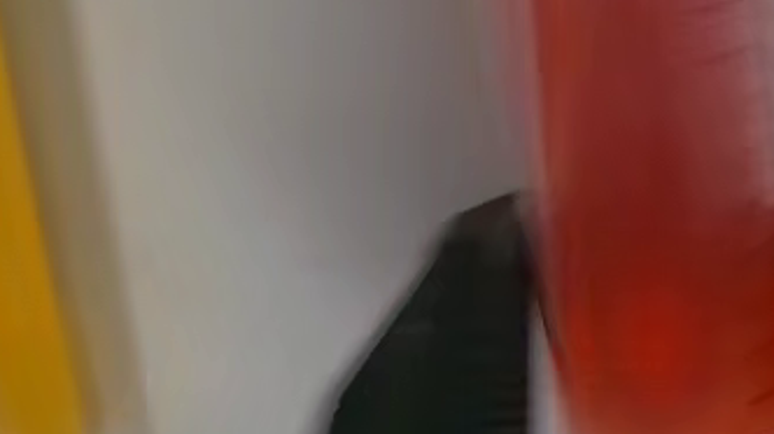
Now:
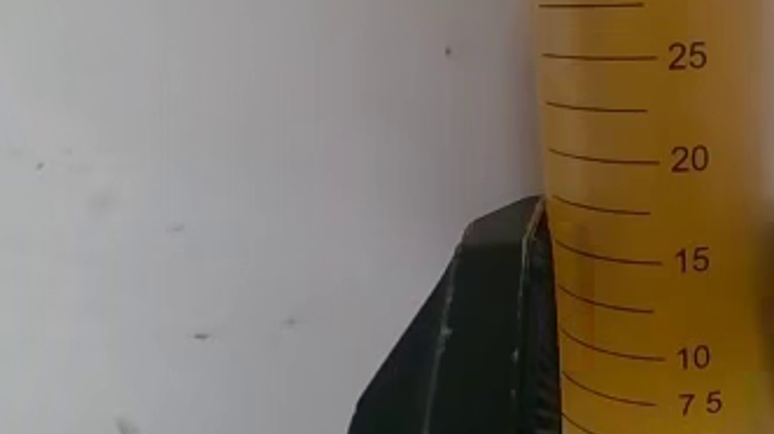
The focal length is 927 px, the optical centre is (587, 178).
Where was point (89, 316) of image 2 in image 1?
out of view
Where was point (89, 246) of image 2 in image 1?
out of view
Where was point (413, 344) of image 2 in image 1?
on the gripper
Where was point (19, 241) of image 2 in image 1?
out of view
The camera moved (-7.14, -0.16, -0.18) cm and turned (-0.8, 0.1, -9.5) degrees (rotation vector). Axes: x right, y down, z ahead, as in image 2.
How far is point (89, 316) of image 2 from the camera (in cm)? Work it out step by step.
In image 1: out of view, so can't triangulate
Estimated depth ≈ 12.2 cm
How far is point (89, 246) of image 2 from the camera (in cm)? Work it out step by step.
In image 1: out of view, so can't triangulate
Estimated depth ≈ 11.9 cm
